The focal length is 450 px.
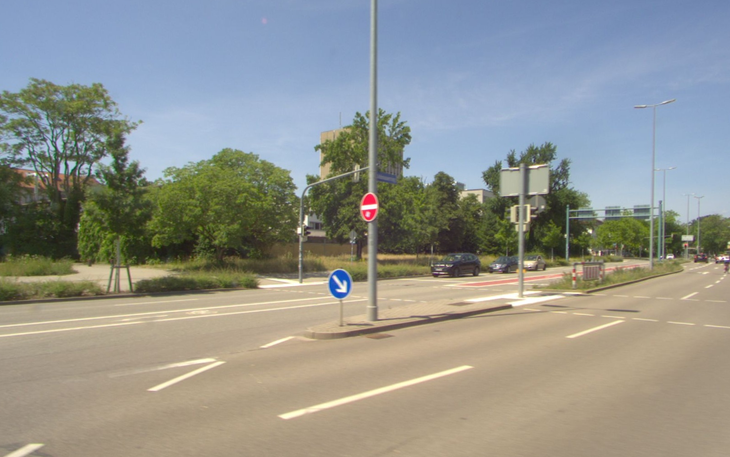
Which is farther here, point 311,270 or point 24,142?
point 24,142

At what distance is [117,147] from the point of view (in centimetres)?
1884

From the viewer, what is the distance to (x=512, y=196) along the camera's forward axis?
16151 millimetres

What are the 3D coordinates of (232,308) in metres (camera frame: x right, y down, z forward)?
(-4.07, 2.39, 13.71)

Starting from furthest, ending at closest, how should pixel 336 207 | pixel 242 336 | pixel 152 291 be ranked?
pixel 336 207
pixel 152 291
pixel 242 336

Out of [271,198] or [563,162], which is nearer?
[271,198]

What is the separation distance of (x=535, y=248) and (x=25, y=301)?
69810 mm

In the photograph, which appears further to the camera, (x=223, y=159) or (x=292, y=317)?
(x=223, y=159)

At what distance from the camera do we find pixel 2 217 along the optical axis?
4573 cm

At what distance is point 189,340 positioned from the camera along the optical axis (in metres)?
8.22

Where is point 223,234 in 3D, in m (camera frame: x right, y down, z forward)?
(-8.45, 0.34, 26.93)

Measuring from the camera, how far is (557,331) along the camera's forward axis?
9.03 m

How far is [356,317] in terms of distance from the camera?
34.8 feet

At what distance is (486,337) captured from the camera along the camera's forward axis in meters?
8.32

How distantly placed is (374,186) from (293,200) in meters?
13.7

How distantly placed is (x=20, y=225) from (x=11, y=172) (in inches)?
357

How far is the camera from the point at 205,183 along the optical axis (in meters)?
26.9

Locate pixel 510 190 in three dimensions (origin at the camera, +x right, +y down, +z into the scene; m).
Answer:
(5.29, -1.31, 16.27)

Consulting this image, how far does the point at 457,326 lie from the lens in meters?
9.70

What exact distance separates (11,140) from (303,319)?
4552cm

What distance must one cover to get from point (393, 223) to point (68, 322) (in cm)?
3000

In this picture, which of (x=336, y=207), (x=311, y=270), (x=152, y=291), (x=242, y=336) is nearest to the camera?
(x=242, y=336)

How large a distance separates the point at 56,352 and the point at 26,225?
44332mm
